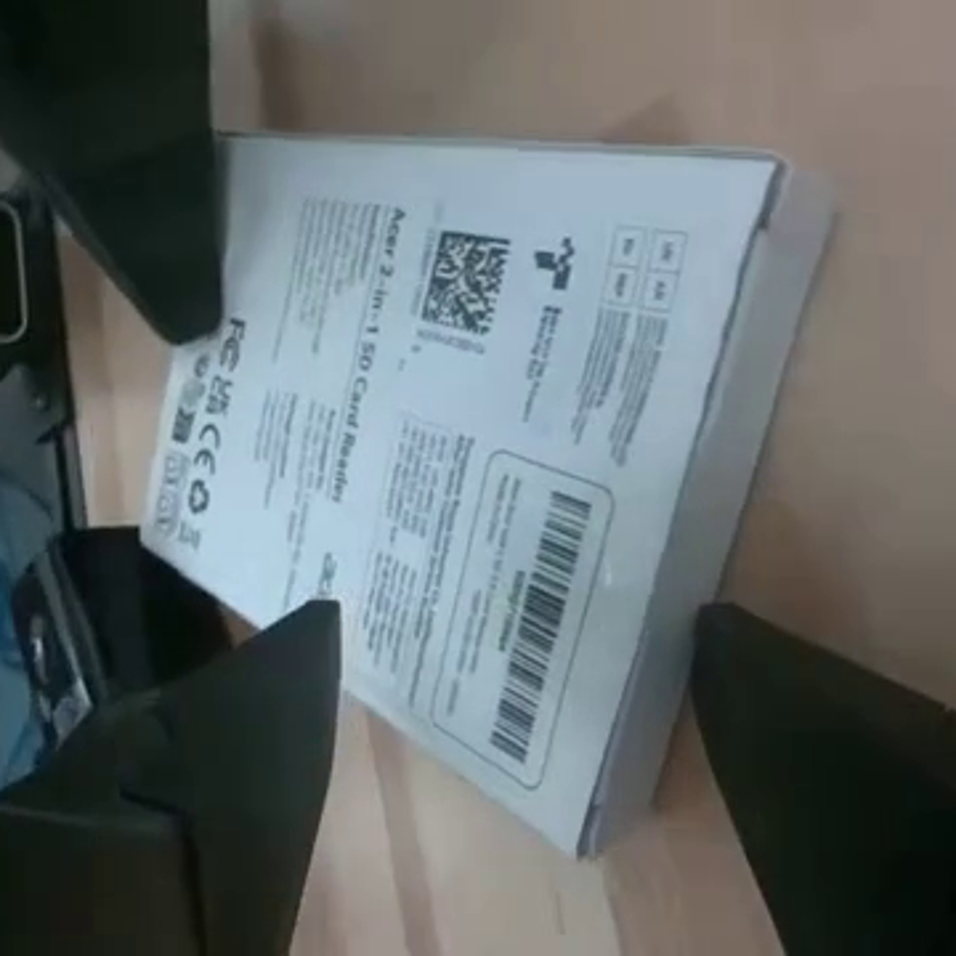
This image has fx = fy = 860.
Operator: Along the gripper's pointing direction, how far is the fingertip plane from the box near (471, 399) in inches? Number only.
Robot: 0.6
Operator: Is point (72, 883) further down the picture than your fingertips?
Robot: yes
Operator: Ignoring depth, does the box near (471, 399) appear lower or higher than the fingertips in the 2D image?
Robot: higher
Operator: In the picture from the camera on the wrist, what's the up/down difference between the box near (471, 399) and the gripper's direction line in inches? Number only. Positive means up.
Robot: +1.0
